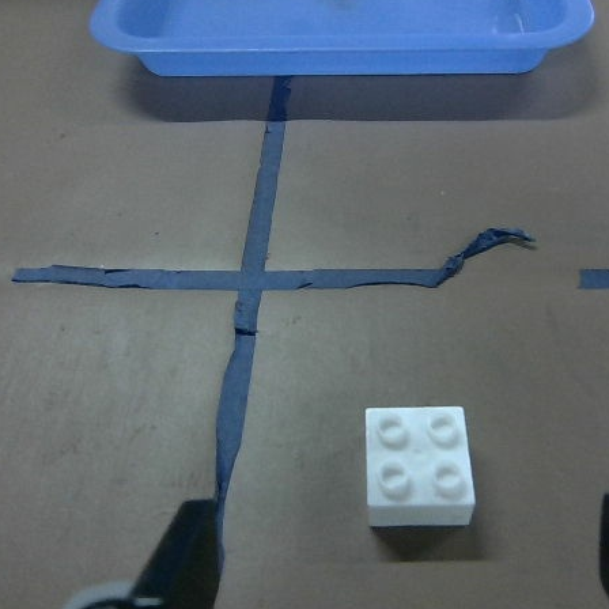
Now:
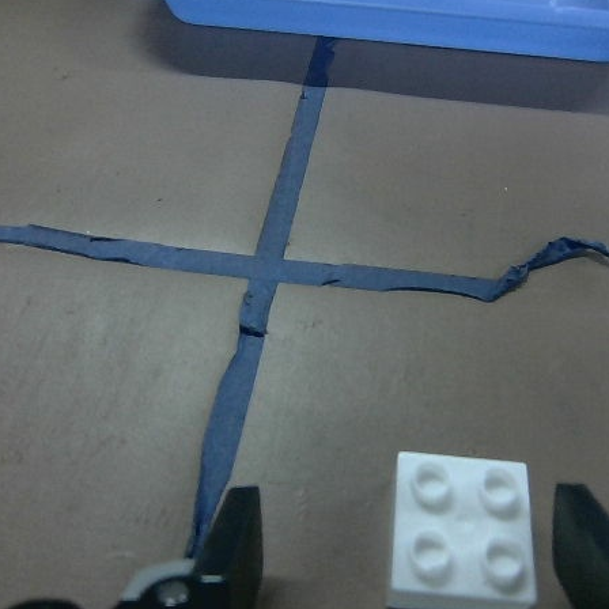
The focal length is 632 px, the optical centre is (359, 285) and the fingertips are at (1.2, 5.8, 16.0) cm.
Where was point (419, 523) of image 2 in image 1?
[384, 458]
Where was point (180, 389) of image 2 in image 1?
[193, 383]
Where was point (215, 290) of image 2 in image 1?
[212, 302]
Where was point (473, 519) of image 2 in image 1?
[425, 451]
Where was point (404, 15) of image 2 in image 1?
[345, 55]
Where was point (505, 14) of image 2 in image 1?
[428, 48]
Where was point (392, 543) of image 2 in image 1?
[366, 475]
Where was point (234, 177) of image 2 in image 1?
[216, 207]
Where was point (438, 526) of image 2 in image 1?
[398, 458]
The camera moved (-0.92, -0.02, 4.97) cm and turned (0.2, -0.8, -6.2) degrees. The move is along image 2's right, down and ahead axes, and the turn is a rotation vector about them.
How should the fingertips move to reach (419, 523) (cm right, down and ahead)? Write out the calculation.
Match in image 1: (384, 458)
Lens distortion: small
Corrected for the turn = (384, 458) rotated by (-0.2, 0.8, 6.2) degrees = (374, 463)
Disparity in y = 463 − 523 = -60 px
Pixels from centre = 463 − 285 = 178 px
Depth = (focal length × move down − pixels from centre × move ahead) ÷ disparity = (632 × (-0.02) − 178 × 4.97) ÷ (-60) = (-12.64 − 884.66) ÷ (-60) = -897.3 ÷ (-60) = 15.0 cm
Right of the camera = (x − centre x) × depth ÷ focal length = (419 − 359) × 15.0 ÷ 632 = 1.4 cm
Down from the camera = (y − centre y) × depth ÷ focal length = (523 − 285) × 15.0 ÷ 632 = 5.6 cm
From the fingertips = (right, down, depth) − fingertips = (1.4, 5.6, 15.0) − (1.2, 5.8, 16.0) = (0.2, -0.2, -1.0) cm
Between the fingers? yes
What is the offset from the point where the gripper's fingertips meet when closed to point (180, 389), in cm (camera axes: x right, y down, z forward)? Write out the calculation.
Match in image 1: (193, 383)
Lens distortion: small
Corrected for the turn = (193, 383) rotated by (-0.2, 0.8, 6.2) degrees = (193, 367)
Disparity in y = 367 − 389 = -22 px
Pixels from centre = 367 − 285 = 82 px
Depth = (focal length × move down − pixels from centre × move ahead) ÷ disparity = (632 × (-0.02) − 82 × 4.97) ÷ (-22) = (-12.64 − 407.54) ÷ (-22) = -420.18 ÷ (-22) = 19.1 cm
Right of the camera = (x − centre x) × depth ÷ focal length = (180 − 359) × 19.1 ÷ 632 = -5.4 cm
Down from the camera = (y − centre y) × depth ÷ focal length = (389 − 285) × 19.1 ÷ 632 = 3.1 cm
From the fingertips = (right, down, depth) − fingertips = (-5.4, 3.1, 19.1) − (1.2, 5.8, 16.0) = (-6.6, -2.7, 3.1) cm
Between the fingers? no
